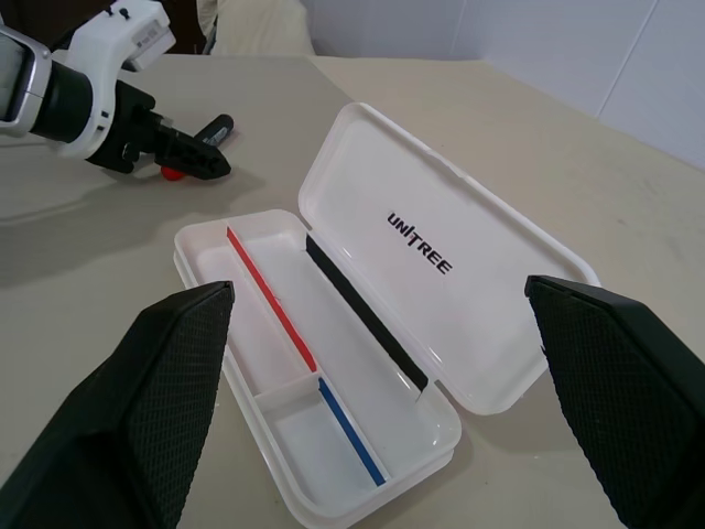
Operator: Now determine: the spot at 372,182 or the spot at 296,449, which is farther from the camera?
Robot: The spot at 372,182, I'd say.
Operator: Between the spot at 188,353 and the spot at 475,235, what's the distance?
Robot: Best guess: 16.6 centimeters.
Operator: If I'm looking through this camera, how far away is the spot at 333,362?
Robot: Roughly 24.7 centimeters.
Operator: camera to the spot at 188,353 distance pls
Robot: The spot at 188,353 sits about 7.4 centimeters away.
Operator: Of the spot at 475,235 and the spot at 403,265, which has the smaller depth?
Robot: I'd say the spot at 475,235.
